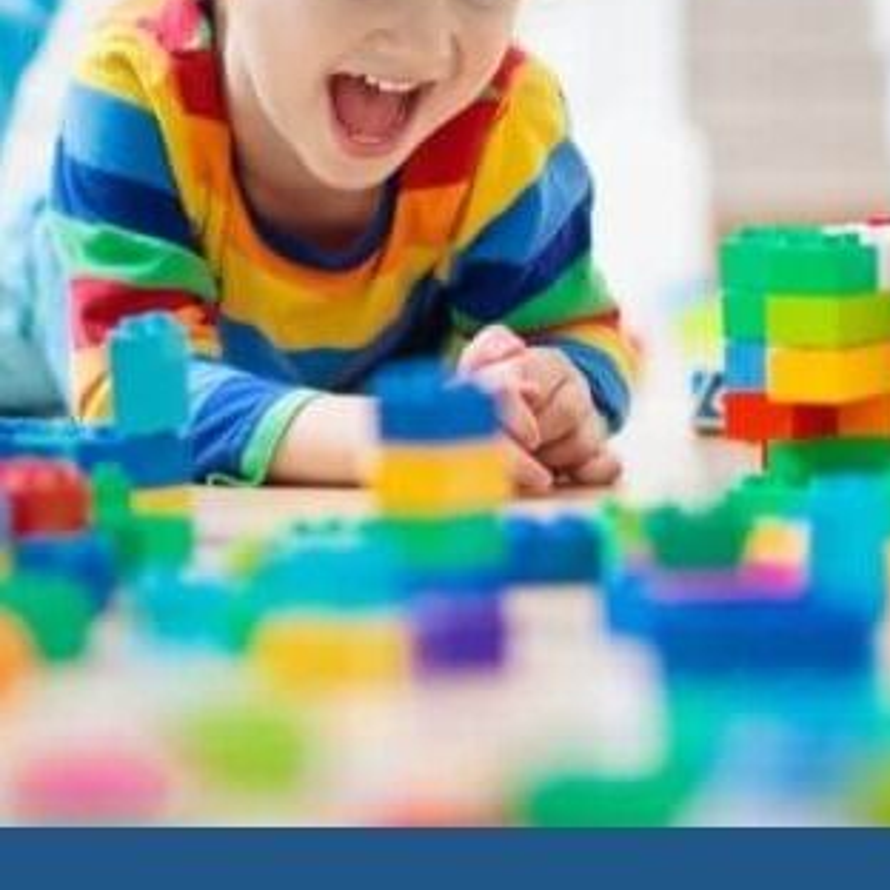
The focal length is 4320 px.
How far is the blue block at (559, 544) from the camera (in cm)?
120.6
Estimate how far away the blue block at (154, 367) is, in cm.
127.3
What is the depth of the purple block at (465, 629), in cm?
109.4
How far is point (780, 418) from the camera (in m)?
1.359
